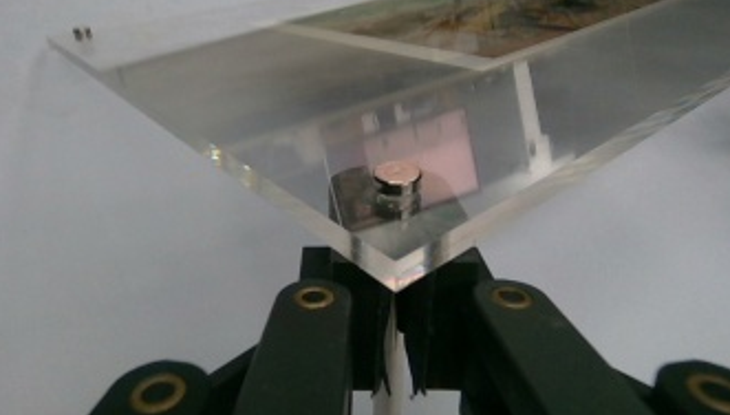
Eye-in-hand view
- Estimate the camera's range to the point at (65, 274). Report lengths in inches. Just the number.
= 5.9
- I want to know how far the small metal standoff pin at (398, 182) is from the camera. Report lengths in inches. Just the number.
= 3.6
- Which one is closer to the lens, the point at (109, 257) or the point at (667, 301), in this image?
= point at (109, 257)
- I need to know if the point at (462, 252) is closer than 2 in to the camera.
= nope
